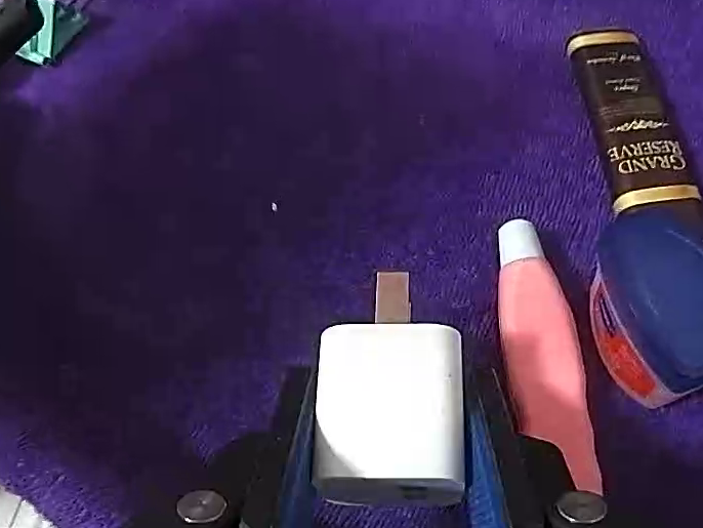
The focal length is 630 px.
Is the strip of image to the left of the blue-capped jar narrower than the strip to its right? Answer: no
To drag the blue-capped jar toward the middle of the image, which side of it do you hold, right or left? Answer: left
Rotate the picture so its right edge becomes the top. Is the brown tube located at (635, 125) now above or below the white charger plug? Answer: above
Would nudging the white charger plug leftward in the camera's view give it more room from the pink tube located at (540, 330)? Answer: yes
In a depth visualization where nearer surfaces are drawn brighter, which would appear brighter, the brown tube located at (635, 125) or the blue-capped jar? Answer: the blue-capped jar
